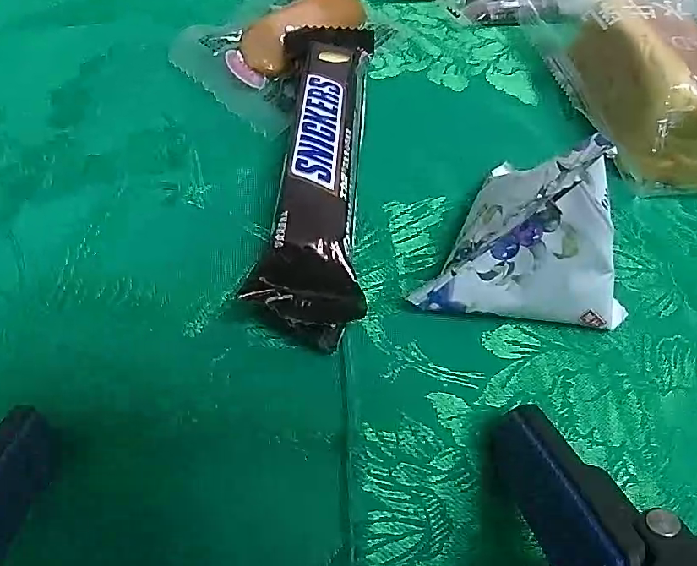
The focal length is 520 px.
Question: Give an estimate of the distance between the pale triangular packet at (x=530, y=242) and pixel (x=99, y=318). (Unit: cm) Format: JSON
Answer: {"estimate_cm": 10.9}

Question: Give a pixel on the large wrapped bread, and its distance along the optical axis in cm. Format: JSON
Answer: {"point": [666, 100], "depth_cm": 14.0}

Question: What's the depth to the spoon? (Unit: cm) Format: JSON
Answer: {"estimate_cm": null}

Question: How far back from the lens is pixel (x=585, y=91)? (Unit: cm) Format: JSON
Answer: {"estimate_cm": 18.1}

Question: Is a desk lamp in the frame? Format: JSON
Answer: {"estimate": false}

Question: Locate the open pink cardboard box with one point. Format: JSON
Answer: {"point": null}

